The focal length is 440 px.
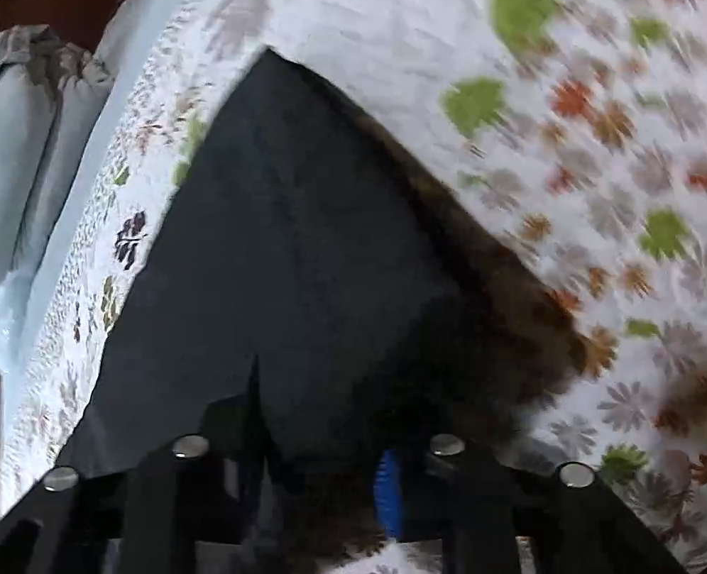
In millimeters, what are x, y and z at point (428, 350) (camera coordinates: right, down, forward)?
(19, 16, 106)

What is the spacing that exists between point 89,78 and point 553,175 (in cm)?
112.9

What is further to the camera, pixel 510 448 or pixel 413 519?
pixel 510 448

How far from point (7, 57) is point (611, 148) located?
3.821 ft

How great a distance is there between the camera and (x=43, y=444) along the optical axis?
2.039 ft

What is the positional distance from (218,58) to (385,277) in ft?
1.027

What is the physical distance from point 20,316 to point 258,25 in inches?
49.45

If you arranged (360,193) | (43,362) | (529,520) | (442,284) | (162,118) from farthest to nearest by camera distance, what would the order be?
(43,362) > (162,118) > (360,193) > (442,284) > (529,520)

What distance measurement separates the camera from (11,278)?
1025mm

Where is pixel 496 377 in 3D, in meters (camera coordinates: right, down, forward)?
(0.041, 0.027, 0.120)

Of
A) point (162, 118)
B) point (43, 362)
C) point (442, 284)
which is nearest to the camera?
point (442, 284)

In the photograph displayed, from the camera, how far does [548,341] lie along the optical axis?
0.362 feet

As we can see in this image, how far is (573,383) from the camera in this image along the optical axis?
0.104m

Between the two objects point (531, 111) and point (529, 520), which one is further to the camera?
point (531, 111)

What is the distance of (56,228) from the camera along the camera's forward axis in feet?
3.047

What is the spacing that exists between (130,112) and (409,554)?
0.678m

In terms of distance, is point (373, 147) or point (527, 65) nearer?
point (527, 65)

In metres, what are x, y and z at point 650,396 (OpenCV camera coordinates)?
(0.077, 0.030, 0.091)

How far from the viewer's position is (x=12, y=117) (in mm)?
718

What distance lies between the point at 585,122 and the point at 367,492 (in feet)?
0.474

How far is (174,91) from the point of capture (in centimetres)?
41.1

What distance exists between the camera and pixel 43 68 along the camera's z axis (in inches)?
31.34

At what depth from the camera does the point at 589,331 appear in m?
0.103
